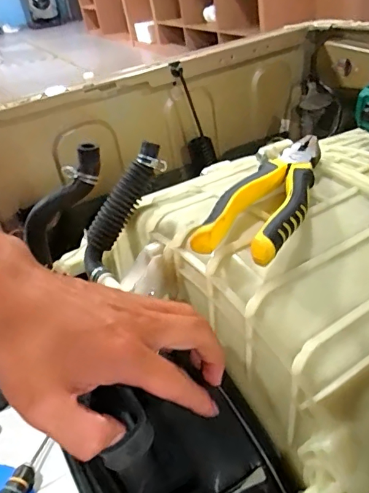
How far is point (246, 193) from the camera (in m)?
0.331
